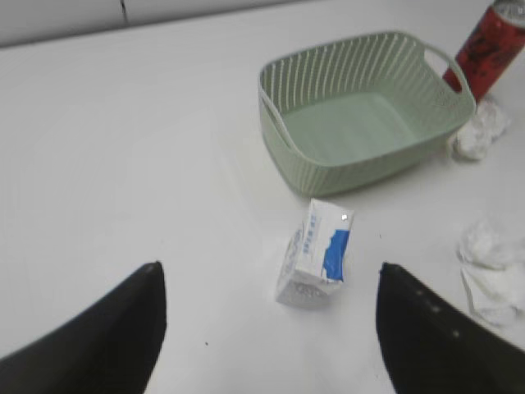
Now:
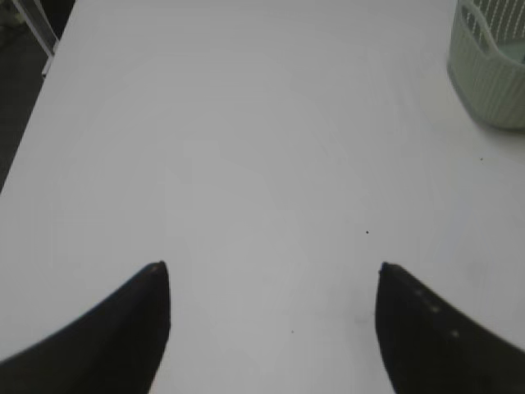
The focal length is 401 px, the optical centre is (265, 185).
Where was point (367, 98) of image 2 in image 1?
[188, 176]
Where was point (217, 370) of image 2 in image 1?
out of view
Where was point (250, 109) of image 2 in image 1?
[57, 214]
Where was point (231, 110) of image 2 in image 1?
[32, 219]
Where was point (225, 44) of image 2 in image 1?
[11, 127]
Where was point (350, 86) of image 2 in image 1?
[169, 164]
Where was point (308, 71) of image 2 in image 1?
[120, 150]
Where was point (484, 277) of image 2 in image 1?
[318, 357]
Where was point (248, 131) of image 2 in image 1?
[58, 245]
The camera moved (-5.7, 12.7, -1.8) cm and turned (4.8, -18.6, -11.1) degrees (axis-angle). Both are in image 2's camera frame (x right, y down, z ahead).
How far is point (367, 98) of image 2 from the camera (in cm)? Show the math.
Match in image 1: (188, 176)
Lens distortion: small
With the camera's turn undone = (188, 176) rotated by (-4.8, 18.6, 11.1) degrees = (319, 208)
Parallax in y = 208 − 98 = 110 px
Pixels from centre = 208 − 185 = 23 px
Depth = (focal length × move down − pixels from centre × move ahead) ÷ parallax = (401 × 12.7 − 23 × (-1.8)) ÷ 110 = (5092.7 − (-41.4)) ÷ 110 = 5134.1 ÷ 110 = 46.7 cm
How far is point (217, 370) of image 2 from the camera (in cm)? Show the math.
Match in image 1: out of view, so can't triangulate
Depth ≈ 31.7 cm
